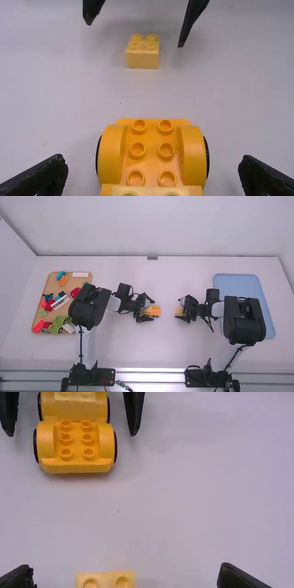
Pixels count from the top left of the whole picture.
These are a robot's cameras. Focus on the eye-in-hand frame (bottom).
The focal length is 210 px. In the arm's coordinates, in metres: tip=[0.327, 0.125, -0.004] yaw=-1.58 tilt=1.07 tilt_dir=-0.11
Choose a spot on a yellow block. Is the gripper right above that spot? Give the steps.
Yellow block: pixel (106, 584)
Spot straight below the gripper: (120, 584)
Offset right in the image ≈ -0.007 m
Offset up in the image ≈ -0.001 m
Image right, in the arm's axes = (cos(yaw), sin(yaw)) = (cos(-1.58), sin(-1.58)) = (-0.009, -1.000)
Image up, in the arm's axes = (-sin(yaw), cos(yaw)) = (1.000, -0.009)
Move = offset right * image right + offset up * image up = -0.007 * (-0.009, -1.000) + (-0.001) * (1.000, -0.009) = (-0.001, 0.007) m
Goal = tip + move = (0.327, 0.125) + (-0.001, 0.007) = (0.326, 0.132) m
Length of the move = sqrt((-0.001)^2 + 0.007^2) = 0.007 m
Lined up (within 0.02 m)? 0.007 < 0.02, so yes
